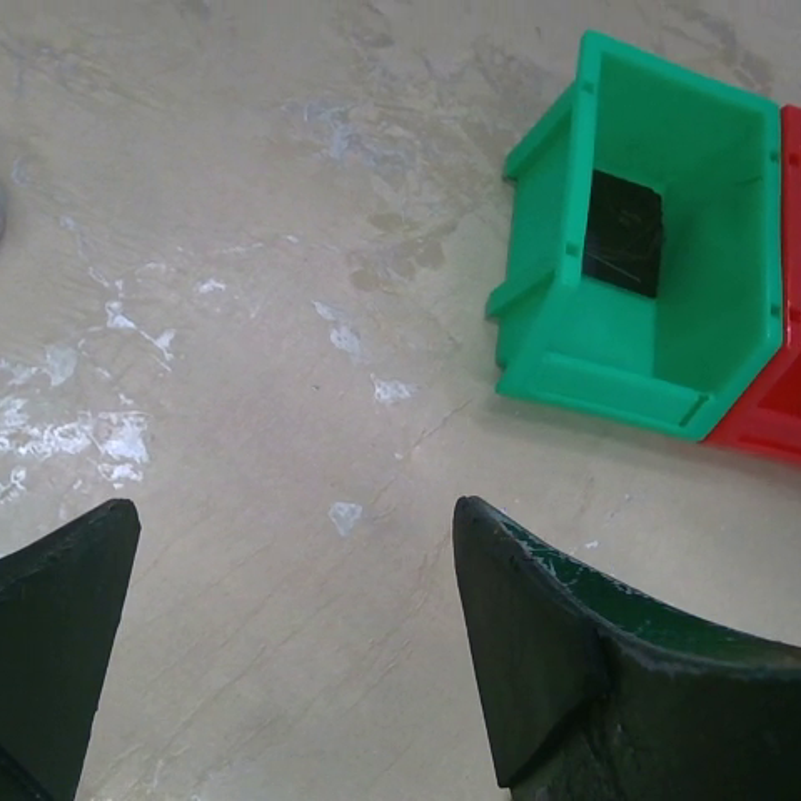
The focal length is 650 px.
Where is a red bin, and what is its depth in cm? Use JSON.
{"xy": [800, 379], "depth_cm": 40.2}
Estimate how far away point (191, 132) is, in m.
0.345
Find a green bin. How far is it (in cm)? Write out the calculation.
Pixel: (663, 362)
Endpoints: (604, 414), (687, 71)
Span in the image = √((687 − 604)² + (414 − 71)²) = 353 px
True span ≈ 18.3 cm
Distance from the camera = focal length × true span / span in the image = 650 × 18.3 / 353 = 33.7 cm
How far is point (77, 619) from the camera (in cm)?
11.1
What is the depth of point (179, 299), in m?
0.324
